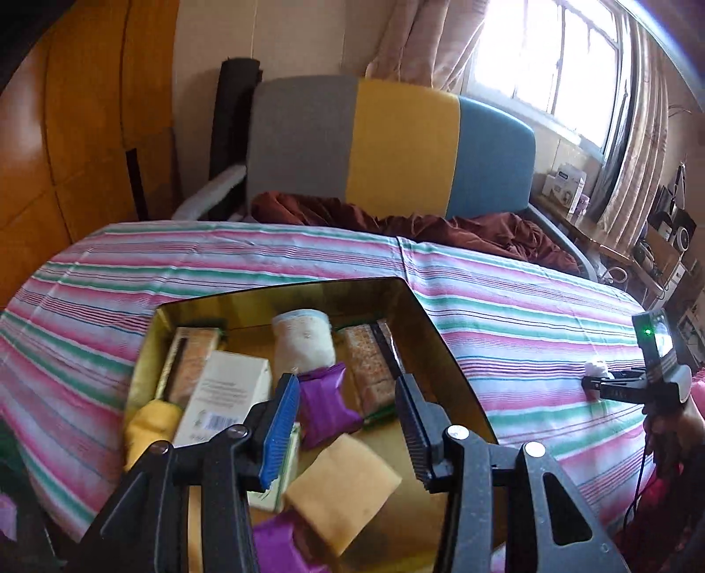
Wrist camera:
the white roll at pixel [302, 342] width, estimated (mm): 53
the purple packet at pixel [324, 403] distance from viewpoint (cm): 19.7
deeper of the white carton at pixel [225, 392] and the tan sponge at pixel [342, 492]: white carton
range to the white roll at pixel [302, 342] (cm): 22.9
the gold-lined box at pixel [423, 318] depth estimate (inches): 9.9
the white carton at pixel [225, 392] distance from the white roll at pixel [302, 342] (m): 0.080
